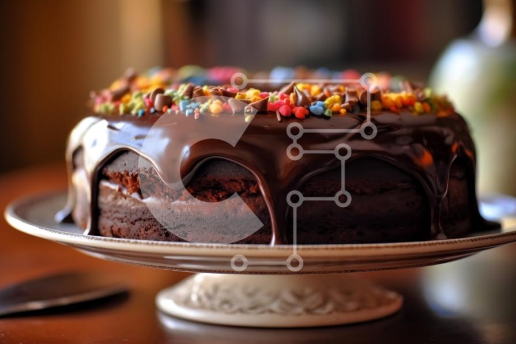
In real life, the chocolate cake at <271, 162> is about 8.9 inches long.
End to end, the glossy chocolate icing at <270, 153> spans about 8.8 inches.
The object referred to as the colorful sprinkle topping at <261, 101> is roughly 8.1 inches long.
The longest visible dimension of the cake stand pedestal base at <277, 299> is 5.7 inches.
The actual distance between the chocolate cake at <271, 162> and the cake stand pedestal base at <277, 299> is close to 3.7 inches.
